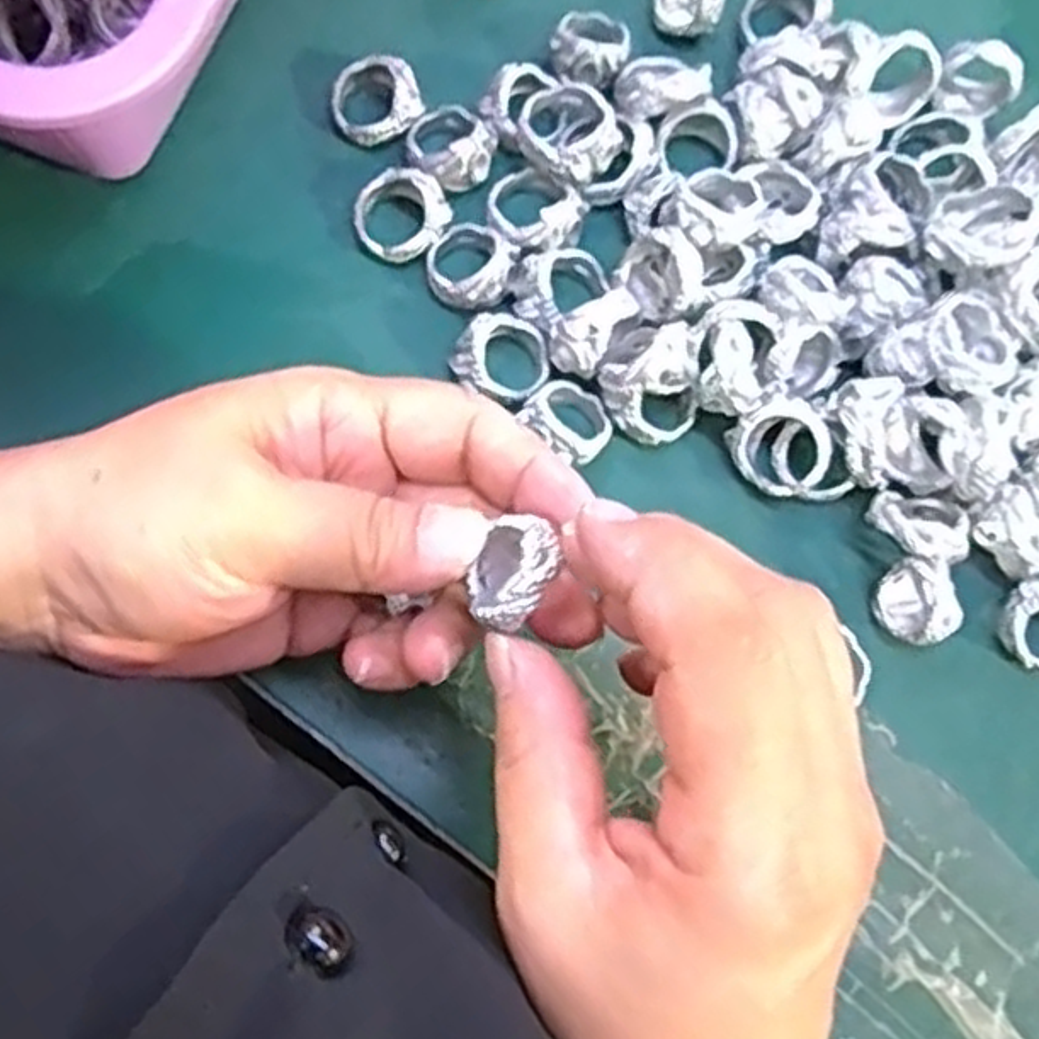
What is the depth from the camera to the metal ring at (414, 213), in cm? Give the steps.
Opposite edges: (351, 215), (452, 215)
Physical span across the line of sight ≈ 3.0 cm
Apparent span = 452 - 351 = 101 px
Focal length ≈ 1080 px
Distance from the camera = focal length * physical span / apparent span = 1080 * 3.0 / 101 = 32.1 cm
